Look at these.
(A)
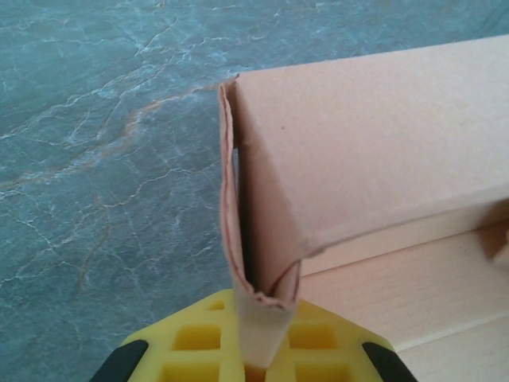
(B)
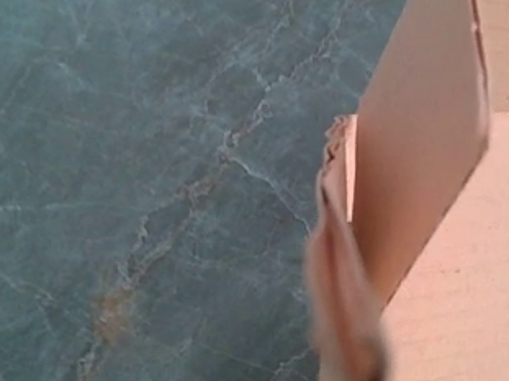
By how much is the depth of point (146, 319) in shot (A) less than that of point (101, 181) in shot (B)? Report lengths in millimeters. 67mm
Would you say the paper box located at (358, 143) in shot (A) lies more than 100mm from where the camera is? no
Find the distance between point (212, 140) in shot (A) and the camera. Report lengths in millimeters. 181mm
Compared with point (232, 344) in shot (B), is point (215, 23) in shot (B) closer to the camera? no
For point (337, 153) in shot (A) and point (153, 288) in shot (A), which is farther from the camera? point (153, 288) in shot (A)
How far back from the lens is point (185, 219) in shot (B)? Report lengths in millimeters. 193mm
